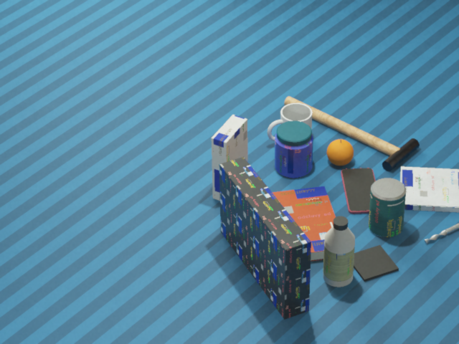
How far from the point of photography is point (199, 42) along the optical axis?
363.6cm

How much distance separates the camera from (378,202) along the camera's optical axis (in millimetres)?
2989

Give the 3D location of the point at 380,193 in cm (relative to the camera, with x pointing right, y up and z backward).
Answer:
(31.5, -4.4, -298.9)

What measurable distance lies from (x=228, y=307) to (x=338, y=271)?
0.23m

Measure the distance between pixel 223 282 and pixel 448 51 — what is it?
1.01 meters

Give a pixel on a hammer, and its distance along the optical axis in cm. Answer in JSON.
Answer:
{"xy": [364, 137], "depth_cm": 328.3}

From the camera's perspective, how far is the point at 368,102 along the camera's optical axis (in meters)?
3.43

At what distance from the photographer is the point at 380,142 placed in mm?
3263

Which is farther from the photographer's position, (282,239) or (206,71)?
(206,71)

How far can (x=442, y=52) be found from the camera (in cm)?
358.7

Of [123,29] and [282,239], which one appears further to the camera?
[123,29]

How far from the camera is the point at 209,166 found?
324.1 cm

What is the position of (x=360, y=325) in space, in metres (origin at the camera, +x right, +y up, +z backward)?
(0.260, -0.306, -2.840)

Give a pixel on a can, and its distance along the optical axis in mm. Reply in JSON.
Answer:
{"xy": [386, 207], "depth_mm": 2987}

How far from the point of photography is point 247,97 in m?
3.45

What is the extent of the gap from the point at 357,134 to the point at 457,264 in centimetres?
45.8

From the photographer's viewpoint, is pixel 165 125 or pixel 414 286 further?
pixel 165 125

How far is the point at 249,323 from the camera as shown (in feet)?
9.35

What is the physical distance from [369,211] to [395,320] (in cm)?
28.6
